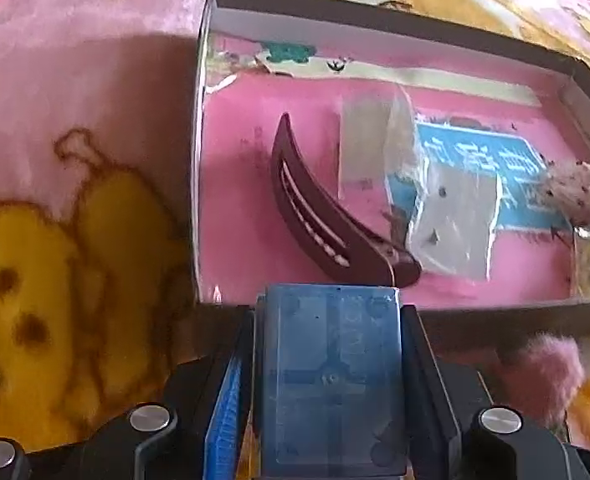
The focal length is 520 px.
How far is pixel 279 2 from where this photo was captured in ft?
1.02

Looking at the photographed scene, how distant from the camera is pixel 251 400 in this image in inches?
3.91

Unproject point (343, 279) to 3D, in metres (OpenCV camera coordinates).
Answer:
(0.020, 0.017, 0.216)

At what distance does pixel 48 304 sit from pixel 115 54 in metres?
0.17

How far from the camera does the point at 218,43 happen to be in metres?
0.31

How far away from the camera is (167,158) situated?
9.54 inches

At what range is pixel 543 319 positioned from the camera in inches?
7.80

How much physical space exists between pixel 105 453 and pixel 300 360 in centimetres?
4.3

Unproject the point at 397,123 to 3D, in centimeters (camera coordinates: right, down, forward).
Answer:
(5.4, -6.2, 26.5)

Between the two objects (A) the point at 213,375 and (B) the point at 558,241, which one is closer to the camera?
(A) the point at 213,375

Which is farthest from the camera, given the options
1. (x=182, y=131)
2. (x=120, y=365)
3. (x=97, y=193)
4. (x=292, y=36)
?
(x=292, y=36)

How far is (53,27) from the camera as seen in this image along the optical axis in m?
0.29

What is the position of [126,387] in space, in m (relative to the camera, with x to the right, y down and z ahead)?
(-0.060, 0.053, 0.173)

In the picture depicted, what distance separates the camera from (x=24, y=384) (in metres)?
0.16

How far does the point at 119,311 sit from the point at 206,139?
0.347ft

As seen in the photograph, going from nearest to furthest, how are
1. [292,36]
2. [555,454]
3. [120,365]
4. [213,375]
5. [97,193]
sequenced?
1. [555,454]
2. [213,375]
3. [120,365]
4. [97,193]
5. [292,36]

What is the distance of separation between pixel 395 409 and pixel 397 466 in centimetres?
1.2

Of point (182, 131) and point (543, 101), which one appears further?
point (543, 101)

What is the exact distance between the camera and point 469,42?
346 mm

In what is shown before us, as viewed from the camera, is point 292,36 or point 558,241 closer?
point 558,241

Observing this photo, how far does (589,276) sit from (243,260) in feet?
0.56

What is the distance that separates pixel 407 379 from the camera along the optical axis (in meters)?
0.10

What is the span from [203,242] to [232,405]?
5.41 inches
